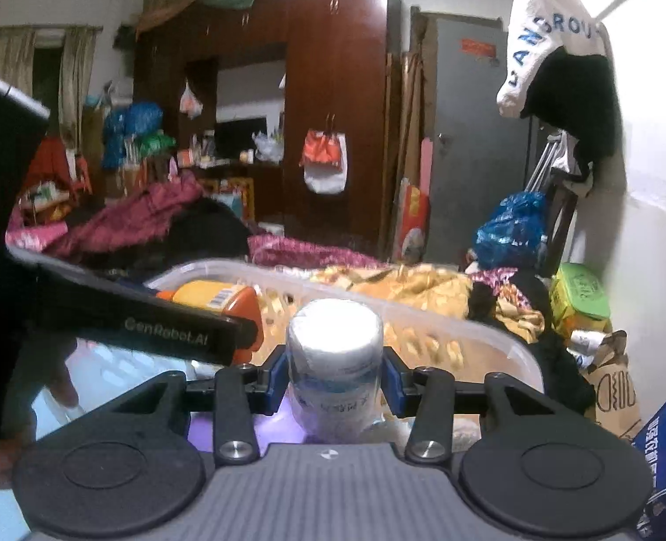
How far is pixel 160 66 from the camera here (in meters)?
2.47

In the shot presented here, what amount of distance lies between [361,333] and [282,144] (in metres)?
2.64

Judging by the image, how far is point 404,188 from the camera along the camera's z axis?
237.6 centimetres

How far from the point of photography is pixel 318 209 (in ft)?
8.09

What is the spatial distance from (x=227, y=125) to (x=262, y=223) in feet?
3.49

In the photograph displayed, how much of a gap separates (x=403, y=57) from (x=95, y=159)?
3095 mm

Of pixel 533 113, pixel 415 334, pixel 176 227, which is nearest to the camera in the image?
pixel 415 334

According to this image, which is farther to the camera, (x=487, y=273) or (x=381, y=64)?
(x=381, y=64)

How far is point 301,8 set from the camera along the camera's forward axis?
1899mm

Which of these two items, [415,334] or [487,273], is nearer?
[415,334]

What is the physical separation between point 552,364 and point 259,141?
2578 millimetres

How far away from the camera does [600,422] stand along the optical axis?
561mm

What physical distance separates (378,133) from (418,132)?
433 millimetres

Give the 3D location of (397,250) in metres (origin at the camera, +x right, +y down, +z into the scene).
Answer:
(0.497, -0.159, 2.507)

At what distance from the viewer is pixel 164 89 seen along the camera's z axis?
100.85 inches

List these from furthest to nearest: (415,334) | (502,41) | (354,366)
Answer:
1. (502,41)
2. (415,334)
3. (354,366)

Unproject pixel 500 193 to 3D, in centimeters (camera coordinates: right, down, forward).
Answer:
(128.0, -59.3, 224.5)

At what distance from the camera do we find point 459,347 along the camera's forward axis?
0.21 m

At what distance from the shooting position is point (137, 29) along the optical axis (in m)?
2.35

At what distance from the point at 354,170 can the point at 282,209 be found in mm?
673

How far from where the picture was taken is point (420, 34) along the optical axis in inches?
83.60

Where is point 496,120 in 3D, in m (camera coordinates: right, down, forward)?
(1.210, -1.123, 2.047)

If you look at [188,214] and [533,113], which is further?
[188,214]
